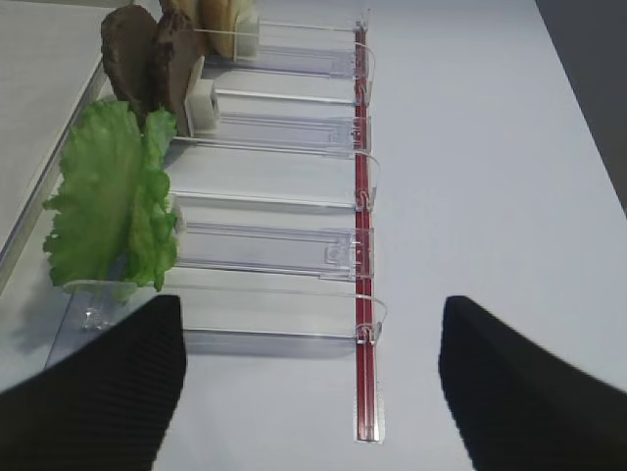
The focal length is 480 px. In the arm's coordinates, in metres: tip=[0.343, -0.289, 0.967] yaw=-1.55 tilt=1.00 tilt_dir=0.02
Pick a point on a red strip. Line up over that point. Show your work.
Red strip: pixel (365, 295)
Going straight down, the gripper lands at: (308, 448)
Offset right in the picture ≈ 0.036 m
Offset up in the picture ≈ 0.090 m
Picture right, in the arm's axes = (cos(yaw), sin(yaw)) = (cos(-1.55), sin(-1.55)) = (0.021, -1.000)
Picture up, in the arm's axes = (-sin(yaw), cos(yaw)) = (1.000, 0.021)
Move = offset right × picture right + offset up × picture up = 0.036 × (0.021, -1.000) + 0.090 × (1.000, 0.021) = (0.091, -0.034) m
New position = tip + move = (0.343, -0.289) + (0.091, -0.034) = (0.434, -0.323) m
Length of the move = √(0.091² + (-0.034)²) = 0.097 m
Lined up to begin with (within 0.02 m)? 0.097 ≥ 0.02, so no
